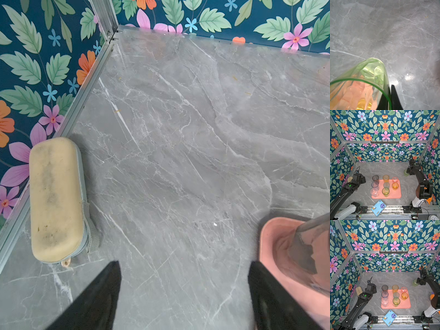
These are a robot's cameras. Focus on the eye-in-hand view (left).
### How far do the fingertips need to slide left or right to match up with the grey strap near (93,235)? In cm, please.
13.1 centimetres to the left.

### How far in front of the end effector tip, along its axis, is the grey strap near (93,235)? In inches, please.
5.4 inches.

